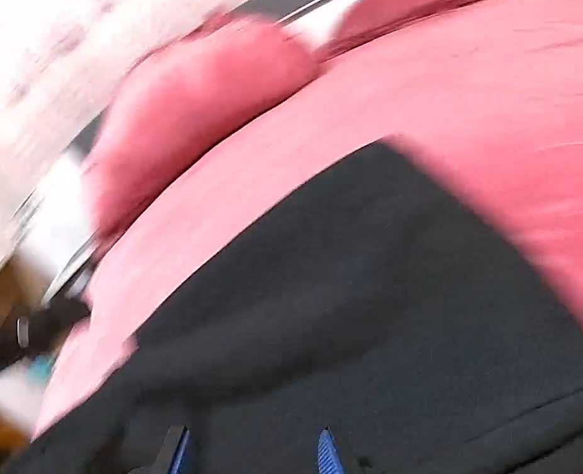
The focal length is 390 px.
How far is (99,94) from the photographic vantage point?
169.0 centimetres

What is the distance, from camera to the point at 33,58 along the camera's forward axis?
4.939 feet

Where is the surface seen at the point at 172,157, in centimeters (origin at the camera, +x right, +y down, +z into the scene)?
(-33.3, -24.0, 106.4)

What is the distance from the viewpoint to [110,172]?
3.476ft

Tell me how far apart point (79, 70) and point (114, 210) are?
3.594ft

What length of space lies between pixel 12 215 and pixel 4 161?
318 millimetres

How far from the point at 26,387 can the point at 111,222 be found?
0.962m

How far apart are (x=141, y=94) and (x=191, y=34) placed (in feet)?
1.997

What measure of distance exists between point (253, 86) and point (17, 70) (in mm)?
1416

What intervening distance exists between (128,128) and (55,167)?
93.6 centimetres

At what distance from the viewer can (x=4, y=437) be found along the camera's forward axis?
1067 millimetres

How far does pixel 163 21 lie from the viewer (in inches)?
64.54

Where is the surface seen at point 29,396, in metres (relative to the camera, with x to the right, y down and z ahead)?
(-1.151, 0.640, 1.304)

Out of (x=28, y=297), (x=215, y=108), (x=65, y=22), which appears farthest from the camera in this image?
(x=28, y=297)

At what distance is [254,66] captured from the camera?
1075 millimetres

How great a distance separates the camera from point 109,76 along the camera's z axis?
1668mm

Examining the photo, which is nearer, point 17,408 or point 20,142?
point 17,408

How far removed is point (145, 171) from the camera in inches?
41.63

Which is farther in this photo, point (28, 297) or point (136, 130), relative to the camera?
point (28, 297)

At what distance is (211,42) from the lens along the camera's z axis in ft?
4.034

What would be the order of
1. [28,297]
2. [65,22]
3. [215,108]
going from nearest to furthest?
[215,108] → [65,22] → [28,297]

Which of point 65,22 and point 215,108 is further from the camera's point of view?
point 65,22

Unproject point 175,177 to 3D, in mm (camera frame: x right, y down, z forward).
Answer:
(-333, -184, 1095)
